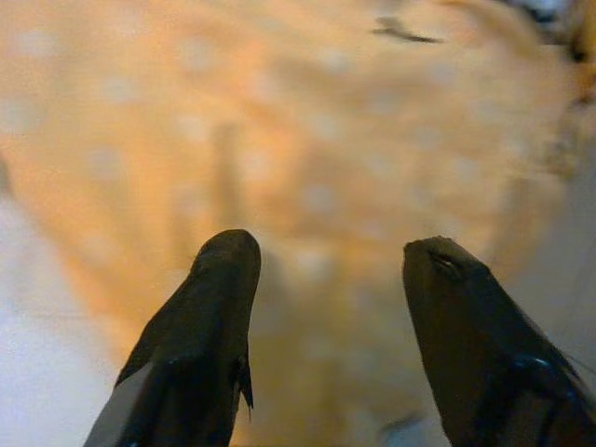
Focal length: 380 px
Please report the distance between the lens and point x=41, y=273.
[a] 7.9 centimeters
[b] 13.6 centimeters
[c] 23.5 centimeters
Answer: b
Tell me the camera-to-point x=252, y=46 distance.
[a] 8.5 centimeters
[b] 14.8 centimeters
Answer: b
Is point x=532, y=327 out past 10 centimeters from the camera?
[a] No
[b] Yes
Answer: a
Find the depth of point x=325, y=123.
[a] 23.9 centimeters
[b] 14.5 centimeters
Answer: b
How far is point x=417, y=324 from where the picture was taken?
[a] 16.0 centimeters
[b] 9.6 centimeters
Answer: b
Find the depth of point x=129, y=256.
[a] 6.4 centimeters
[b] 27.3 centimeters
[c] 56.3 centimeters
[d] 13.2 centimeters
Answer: d
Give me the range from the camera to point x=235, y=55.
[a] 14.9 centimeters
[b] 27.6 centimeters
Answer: a
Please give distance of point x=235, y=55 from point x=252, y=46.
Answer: 0.8 centimeters
